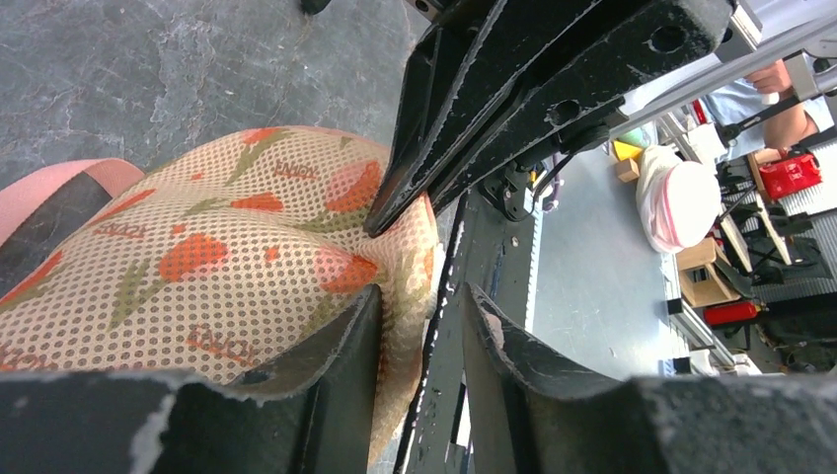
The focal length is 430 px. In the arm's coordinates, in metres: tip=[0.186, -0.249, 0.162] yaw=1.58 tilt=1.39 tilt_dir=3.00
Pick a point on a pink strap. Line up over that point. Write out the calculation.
Pink strap: pixel (27, 193)
Going straight down, the gripper lands at: (419, 291)
Error right in the image ≈ -0.126 m
Error up in the image ≈ 0.062 m
Image right, in the arm's axes = (cos(yaw), sin(yaw)) = (cos(1.58), sin(1.58)) = (-0.009, 1.000)
Image up, in the arm's axes = (-sin(yaw), cos(yaw)) = (-1.000, -0.009)
Move = error right × image right + error up × image up = -0.126 × (-0.009, 1.000) + 0.062 × (-1.000, -0.009) = (-0.061, -0.127) m
New position = tip + move = (0.186, -0.249) + (-0.061, -0.127) = (0.125, -0.376) m
Length of the move = √((-0.061)² + (-0.127)²) = 0.141 m
Lined up before the move (within 0.02 m)? 0.141 ≥ 0.02, so no
